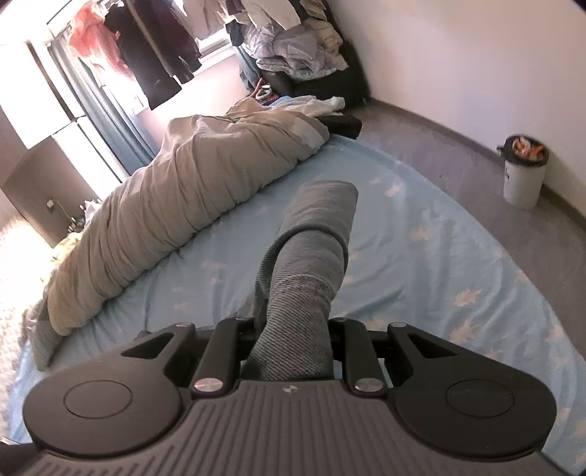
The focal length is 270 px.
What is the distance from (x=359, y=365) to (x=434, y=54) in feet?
5.080

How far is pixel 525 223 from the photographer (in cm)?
81.0

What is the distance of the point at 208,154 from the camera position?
60.3 cm

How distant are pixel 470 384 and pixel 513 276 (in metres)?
0.370

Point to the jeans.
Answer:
(311,264)

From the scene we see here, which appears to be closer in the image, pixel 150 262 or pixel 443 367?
pixel 443 367

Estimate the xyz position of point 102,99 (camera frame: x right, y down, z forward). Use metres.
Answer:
(-1.676, -1.219, 1.717)

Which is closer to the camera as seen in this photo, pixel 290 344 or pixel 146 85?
pixel 290 344

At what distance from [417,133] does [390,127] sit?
0.226 metres

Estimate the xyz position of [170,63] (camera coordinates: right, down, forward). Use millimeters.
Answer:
(-698, -1001, 1209)

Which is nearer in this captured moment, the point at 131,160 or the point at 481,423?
the point at 481,423

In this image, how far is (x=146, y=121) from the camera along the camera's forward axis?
2.087m

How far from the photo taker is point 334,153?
672mm

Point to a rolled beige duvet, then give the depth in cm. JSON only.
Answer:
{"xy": [176, 205], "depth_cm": 60.4}

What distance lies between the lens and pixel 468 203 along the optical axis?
1.015 metres

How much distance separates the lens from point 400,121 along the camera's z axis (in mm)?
1657

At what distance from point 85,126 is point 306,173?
214.1 cm

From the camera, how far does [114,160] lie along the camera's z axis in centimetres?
196.4

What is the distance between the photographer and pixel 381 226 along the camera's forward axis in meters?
0.459

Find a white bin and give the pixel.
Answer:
(524,172)
